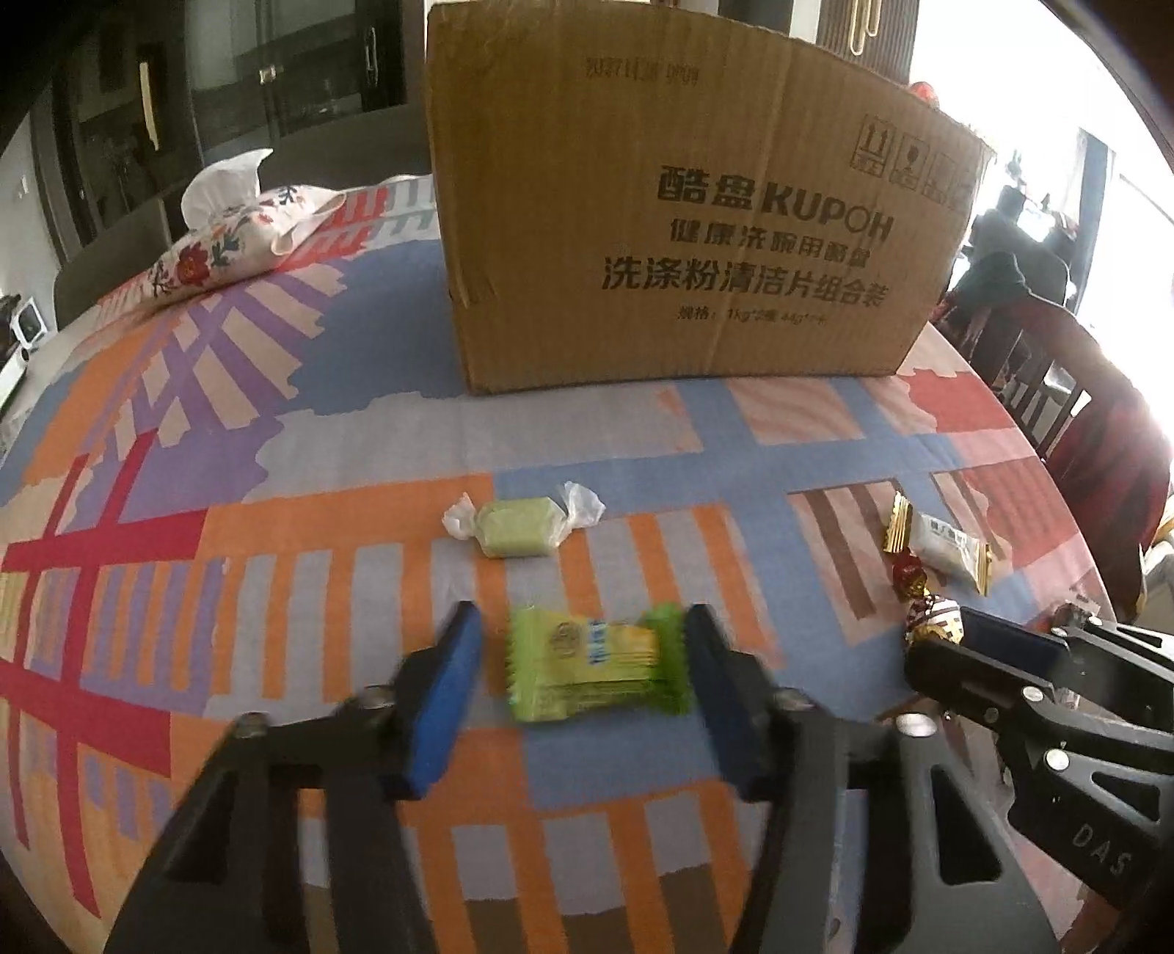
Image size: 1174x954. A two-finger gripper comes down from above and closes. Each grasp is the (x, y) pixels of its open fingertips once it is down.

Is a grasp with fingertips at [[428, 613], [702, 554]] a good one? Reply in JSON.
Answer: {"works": false, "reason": "slips"}

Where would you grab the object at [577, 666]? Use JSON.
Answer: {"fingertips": [[481, 666], [696, 656]]}

